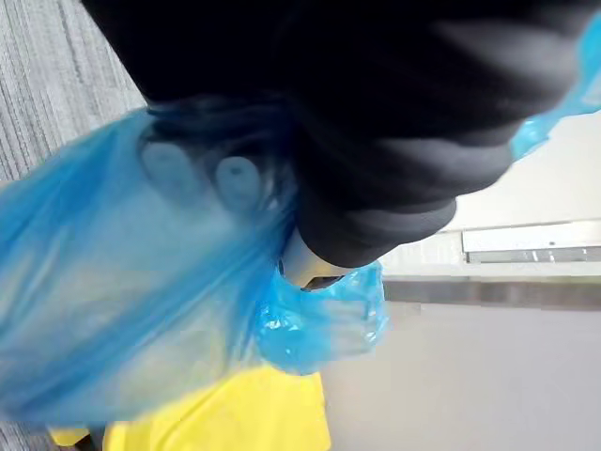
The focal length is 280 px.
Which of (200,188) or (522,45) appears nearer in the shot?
(522,45)

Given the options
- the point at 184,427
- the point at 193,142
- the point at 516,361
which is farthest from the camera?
the point at 516,361

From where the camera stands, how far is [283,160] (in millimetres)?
87

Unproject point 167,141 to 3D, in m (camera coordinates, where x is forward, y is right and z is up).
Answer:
(0.083, -0.041, 0.027)

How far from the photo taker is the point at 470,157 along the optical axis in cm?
6.3

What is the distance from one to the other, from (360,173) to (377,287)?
0.336 feet

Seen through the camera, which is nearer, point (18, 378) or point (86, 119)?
point (18, 378)

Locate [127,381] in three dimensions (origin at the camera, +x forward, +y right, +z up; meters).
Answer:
(0.117, -0.075, -0.061)

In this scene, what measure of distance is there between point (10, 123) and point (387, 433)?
2.615 feet

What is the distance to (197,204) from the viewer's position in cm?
10.9

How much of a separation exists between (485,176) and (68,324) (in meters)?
0.128

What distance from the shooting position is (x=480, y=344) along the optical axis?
1.211 ft

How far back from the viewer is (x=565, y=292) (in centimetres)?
31.2

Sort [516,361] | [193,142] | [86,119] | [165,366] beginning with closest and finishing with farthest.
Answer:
[193,142], [165,366], [516,361], [86,119]

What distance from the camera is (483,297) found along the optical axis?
0.358 meters

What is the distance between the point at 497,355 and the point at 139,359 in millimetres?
412

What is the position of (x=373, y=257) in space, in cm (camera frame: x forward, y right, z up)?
(9.5, 2.2, -0.8)

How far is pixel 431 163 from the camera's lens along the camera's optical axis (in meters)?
0.062

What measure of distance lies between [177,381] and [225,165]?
5.79 inches

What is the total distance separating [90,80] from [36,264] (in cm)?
59.0

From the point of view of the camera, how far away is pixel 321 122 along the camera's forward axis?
6.4 cm

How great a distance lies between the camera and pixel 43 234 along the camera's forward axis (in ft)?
0.361

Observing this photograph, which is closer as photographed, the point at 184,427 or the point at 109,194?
the point at 109,194
